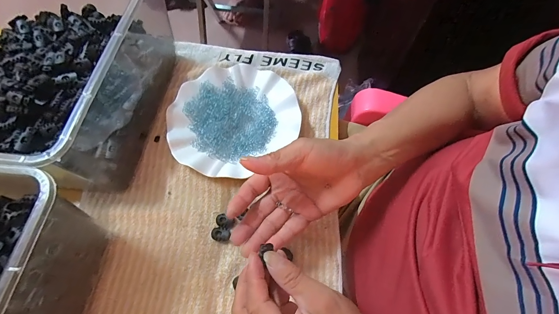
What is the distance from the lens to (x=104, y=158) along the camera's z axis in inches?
12.43

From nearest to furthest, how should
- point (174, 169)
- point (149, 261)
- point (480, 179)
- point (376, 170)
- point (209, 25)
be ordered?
point (480, 179) → point (376, 170) → point (149, 261) → point (174, 169) → point (209, 25)

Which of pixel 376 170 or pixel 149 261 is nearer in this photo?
pixel 376 170

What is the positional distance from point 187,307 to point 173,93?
0.979 feet

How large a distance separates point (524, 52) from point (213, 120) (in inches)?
14.69

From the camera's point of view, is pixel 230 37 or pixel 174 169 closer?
pixel 174 169

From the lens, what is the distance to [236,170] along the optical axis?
0.358 m

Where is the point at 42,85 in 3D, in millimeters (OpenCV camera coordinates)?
(-273, -82, 329)

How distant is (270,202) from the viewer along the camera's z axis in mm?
299

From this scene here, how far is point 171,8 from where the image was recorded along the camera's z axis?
1.266 meters

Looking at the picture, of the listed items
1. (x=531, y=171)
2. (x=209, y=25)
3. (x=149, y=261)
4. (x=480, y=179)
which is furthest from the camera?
(x=209, y=25)

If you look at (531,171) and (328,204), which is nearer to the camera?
(531,171)

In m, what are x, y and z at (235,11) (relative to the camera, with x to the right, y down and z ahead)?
(-0.185, -0.617, 1.185)

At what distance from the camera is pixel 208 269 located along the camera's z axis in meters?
0.323

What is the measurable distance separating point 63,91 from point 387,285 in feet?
1.434

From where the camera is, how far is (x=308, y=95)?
1.443 feet

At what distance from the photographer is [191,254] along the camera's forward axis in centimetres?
33.0

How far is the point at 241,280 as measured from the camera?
0.785 ft

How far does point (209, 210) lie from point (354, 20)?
3.426 ft

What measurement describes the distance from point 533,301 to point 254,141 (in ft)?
1.062

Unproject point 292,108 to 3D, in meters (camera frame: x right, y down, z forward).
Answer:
(0.020, -0.072, 0.403)

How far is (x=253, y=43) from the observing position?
52.75 inches

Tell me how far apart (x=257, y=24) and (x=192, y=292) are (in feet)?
3.916
